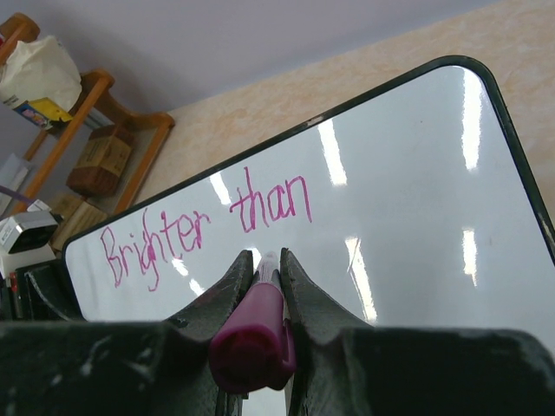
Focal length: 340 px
- How much more distant than the surface at (x=225, y=253) is the surface at (x=417, y=37)? (Unit: cm) A rough figure will do.
- 24 centimeters.
- What's the camera's distance to the surface at (x=274, y=272)? (Unit: cm) A rough figure will do.
- 13 centimeters.
- I'd like the distance from the camera to the surface at (x=506, y=198). (Unit: cm) A rough figure will do.
- 19 centimeters.
- Going by depth from the camera, is the surface at (x=212, y=43) the nearer one relative to the surface at (x=510, y=170)? Answer yes or no.
- No.
- Find the depth of the surface at (x=193, y=17). (Unit: cm) A rough figure will do.
- 59 centimeters.
- Measure the straight-line distance from the surface at (x=506, y=198) to the surface at (x=193, y=17). (Unit: cm) A rough figure will do.
- 59 centimeters.
